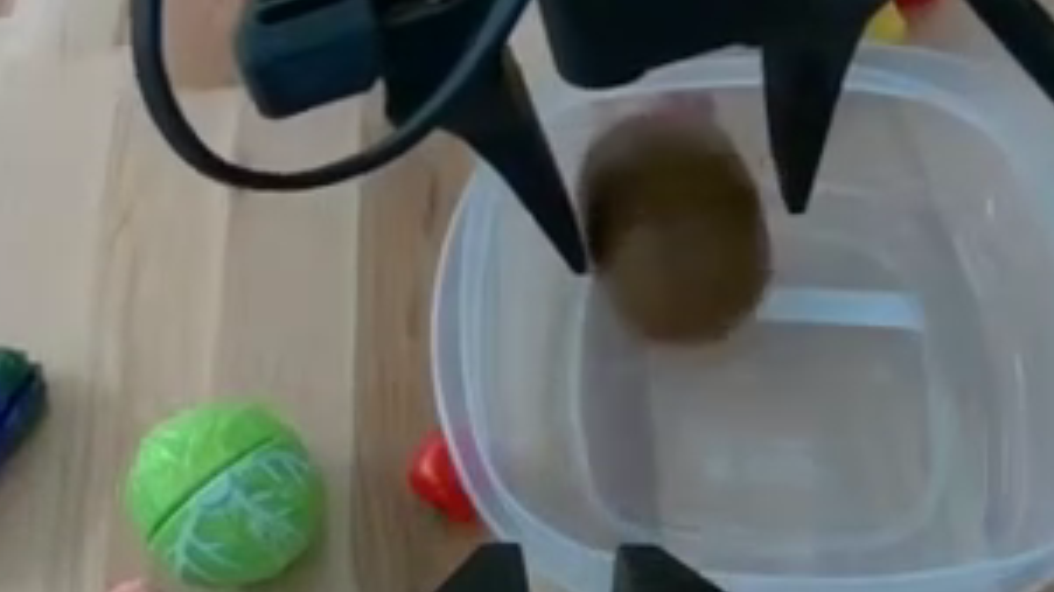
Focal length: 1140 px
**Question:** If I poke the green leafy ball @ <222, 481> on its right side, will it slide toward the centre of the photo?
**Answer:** No

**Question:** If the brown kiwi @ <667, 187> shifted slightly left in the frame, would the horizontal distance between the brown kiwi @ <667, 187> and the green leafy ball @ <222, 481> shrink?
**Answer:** Yes

